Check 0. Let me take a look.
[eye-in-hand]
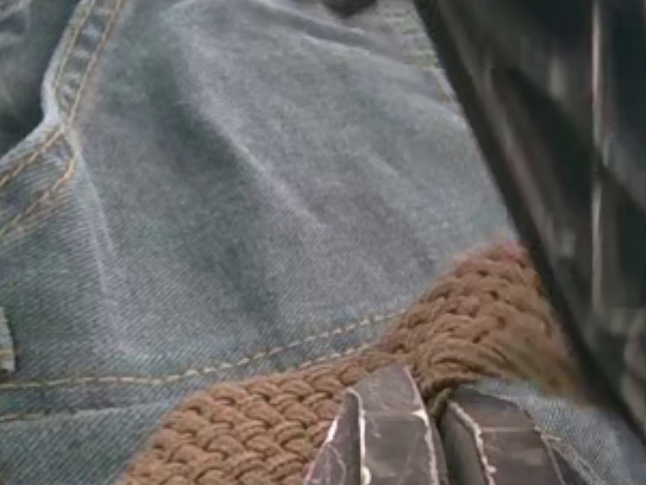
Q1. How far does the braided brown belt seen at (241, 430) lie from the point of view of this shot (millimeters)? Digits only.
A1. 104

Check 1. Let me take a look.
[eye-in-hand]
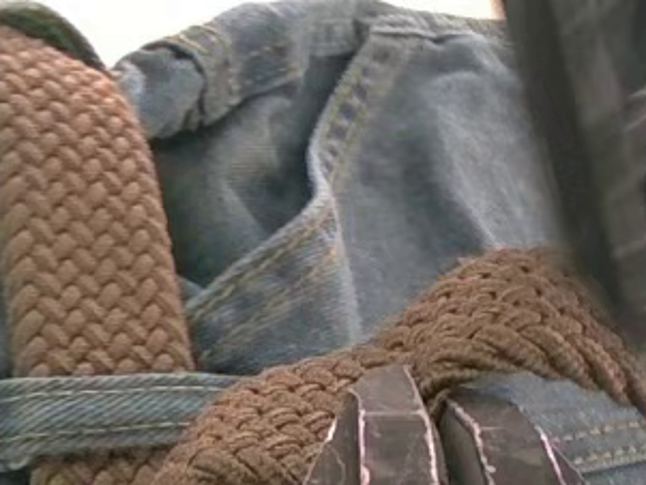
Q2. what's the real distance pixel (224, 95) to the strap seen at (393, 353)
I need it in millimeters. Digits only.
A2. 113

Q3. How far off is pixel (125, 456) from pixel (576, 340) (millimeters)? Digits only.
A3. 74

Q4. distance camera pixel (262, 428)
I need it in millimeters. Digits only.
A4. 106

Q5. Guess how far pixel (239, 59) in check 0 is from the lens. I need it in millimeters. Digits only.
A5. 253

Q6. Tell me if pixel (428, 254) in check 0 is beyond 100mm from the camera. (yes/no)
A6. yes

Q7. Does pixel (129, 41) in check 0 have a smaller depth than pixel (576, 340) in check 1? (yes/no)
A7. no

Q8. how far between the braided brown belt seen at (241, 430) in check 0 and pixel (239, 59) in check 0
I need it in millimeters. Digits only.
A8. 168

